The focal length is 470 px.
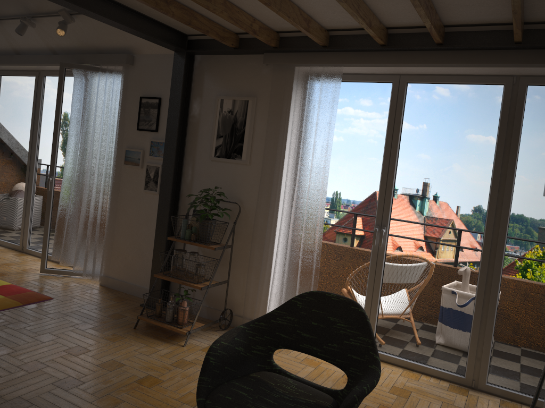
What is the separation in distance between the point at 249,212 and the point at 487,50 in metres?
2.18

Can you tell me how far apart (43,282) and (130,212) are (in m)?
1.13

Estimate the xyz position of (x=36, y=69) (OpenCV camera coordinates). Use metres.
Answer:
(-2.88, -1.39, 5.75)

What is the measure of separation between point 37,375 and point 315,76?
2818 millimetres

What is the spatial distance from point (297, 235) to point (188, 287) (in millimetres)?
1259

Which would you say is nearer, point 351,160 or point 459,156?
point 459,156

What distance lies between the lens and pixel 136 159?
464 cm

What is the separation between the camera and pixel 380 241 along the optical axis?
3.66m

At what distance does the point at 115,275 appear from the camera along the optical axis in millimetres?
4780

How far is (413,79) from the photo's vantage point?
3.62 metres

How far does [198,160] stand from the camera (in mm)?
4313

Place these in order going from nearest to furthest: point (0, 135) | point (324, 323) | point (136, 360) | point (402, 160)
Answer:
point (324, 323), point (136, 360), point (402, 160), point (0, 135)

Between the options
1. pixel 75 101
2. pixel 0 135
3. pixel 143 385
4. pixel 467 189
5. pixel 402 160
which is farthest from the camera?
pixel 0 135

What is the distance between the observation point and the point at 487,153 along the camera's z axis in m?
3.38

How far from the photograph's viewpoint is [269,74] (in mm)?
3976

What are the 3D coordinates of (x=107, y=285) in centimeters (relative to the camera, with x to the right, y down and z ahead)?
(-168, 103, 481)

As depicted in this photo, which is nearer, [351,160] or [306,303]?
[306,303]

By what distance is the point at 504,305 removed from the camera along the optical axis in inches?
130

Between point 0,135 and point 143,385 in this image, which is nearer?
point 143,385

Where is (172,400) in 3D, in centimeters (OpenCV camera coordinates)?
(-59, 127, 276)

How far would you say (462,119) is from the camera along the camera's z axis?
3.47 meters

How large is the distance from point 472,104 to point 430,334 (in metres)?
1.74

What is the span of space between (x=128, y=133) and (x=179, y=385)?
8.73 ft
